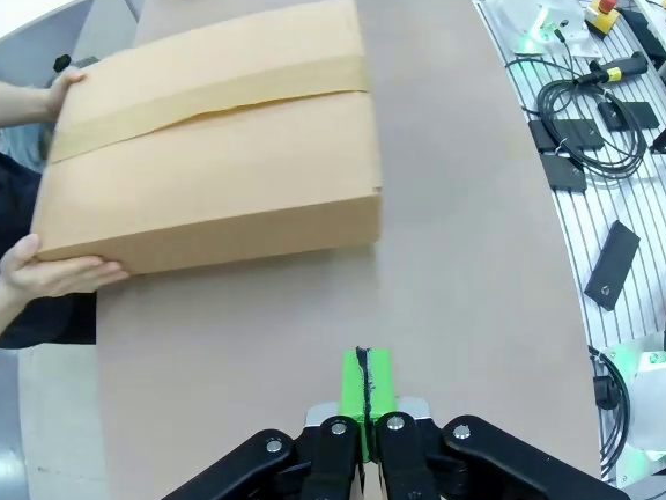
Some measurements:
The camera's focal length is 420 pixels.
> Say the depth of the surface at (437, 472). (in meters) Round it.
0.10
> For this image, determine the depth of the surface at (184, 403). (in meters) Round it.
0.43
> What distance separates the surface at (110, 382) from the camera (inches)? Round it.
17
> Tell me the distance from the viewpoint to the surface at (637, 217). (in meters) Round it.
0.61
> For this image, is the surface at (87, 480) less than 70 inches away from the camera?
yes
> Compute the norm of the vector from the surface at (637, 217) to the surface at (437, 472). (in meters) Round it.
0.74
